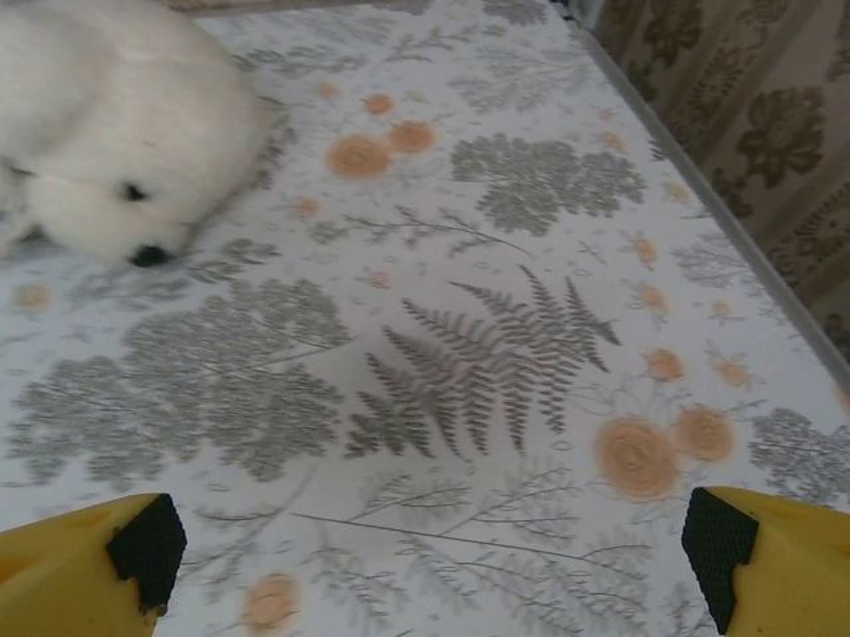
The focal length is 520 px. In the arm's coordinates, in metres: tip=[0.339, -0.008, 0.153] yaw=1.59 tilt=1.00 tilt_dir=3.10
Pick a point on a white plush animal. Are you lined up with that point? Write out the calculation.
White plush animal: at (134, 120)
Going straight down, the gripper lands at: (401, 586)
Error right in the picture ≈ -0.116 m
Error up in the picture ≈ 0.166 m
Picture right, in the arm's axes = (cos(yaw), sin(yaw)) = (cos(1.59), sin(1.59)) = (-0.019, 1.000)
Picture up, in the arm's axes = (-sin(yaw), cos(yaw)) = (-1.000, -0.019)
Move = error right × picture right + error up × picture up = -0.116 × (-0.019, 1.000) + 0.166 × (-1.000, -0.019) = (-0.164, -0.119) m
New position = tip + move = (0.339, -0.008) + (-0.164, -0.119) = (0.175, -0.127) m
Length of the move = √((-0.164)² + (-0.119)²) = 0.203 m
Lined up (within 0.02 m)? 0.203 ≥ 0.02, so no
